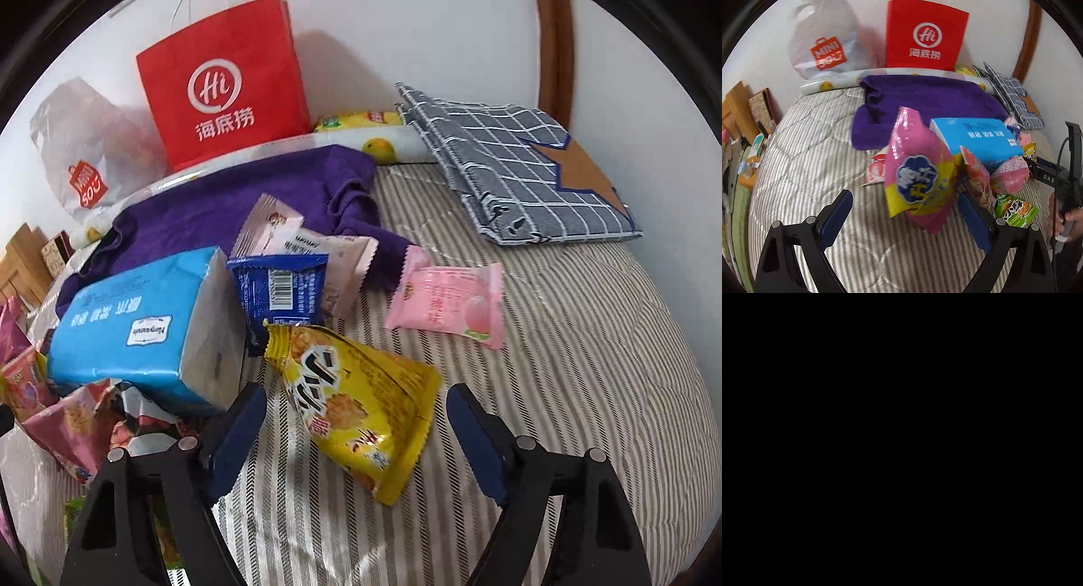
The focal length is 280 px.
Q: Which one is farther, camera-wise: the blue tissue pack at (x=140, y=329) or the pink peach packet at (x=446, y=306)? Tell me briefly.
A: That's the pink peach packet.
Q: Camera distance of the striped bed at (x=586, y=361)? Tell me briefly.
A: Roughly 13.3 centimetres from the viewpoint.
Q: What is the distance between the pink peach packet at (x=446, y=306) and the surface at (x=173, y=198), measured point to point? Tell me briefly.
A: Around 36.8 centimetres.
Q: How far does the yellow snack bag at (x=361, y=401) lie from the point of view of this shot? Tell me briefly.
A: The depth is 9.6 centimetres.
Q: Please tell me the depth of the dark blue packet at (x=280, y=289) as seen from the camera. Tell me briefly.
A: 13.7 centimetres or so.
